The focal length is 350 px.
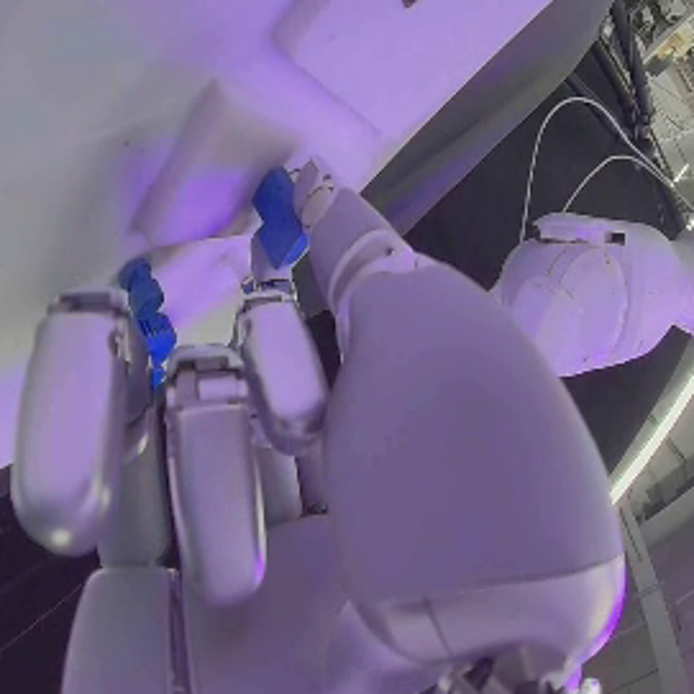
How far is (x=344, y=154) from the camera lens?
164 mm

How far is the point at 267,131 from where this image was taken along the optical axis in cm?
10.8

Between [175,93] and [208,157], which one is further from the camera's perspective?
[208,157]

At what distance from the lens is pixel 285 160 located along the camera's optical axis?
0.129m

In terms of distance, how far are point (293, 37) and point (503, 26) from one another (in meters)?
0.143

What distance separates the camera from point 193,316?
0.211m

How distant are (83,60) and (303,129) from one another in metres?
0.087

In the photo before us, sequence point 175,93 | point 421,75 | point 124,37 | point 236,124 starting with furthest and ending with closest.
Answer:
1. point 421,75
2. point 236,124
3. point 175,93
4. point 124,37

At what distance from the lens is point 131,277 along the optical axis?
11.8cm

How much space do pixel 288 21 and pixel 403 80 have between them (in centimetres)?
7.7

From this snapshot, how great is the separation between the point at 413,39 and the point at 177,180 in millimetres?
96

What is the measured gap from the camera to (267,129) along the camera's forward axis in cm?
10.7

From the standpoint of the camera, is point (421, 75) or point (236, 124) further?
point (421, 75)

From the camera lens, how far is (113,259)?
10.5 cm

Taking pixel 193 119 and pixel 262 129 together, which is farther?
pixel 262 129

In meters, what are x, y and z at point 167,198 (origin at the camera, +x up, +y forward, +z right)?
(0.037, 0.097, -0.058)

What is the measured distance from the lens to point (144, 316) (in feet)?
0.391

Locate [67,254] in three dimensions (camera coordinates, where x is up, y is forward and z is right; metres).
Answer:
(0.021, 0.085, -0.087)

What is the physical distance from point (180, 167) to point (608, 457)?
1402mm

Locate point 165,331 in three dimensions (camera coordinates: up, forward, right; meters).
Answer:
(0.005, 0.165, -0.094)

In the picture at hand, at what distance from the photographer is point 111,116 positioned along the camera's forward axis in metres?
0.063

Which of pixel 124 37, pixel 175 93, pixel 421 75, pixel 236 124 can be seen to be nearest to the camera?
pixel 124 37
